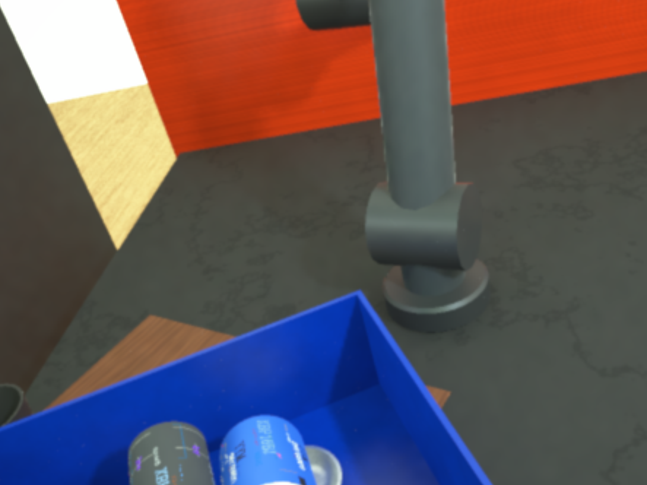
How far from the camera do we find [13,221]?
1221 mm

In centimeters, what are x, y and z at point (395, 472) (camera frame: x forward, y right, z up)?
(58.9, 6.4, -20.5)

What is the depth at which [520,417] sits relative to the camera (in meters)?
0.613

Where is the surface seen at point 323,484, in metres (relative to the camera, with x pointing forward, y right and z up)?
(0.592, 0.000, -0.216)

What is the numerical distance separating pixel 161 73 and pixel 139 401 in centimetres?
84.3

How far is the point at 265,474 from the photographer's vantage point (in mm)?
489

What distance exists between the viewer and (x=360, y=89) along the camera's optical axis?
4.179 feet

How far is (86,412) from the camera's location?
0.598 meters

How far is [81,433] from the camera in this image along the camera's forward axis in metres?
0.606

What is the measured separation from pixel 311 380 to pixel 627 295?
353 mm

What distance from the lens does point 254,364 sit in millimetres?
629

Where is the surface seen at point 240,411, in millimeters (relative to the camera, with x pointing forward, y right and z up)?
(649, -81, -164)

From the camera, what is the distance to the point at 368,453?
614 millimetres

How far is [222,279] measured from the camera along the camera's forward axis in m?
0.935
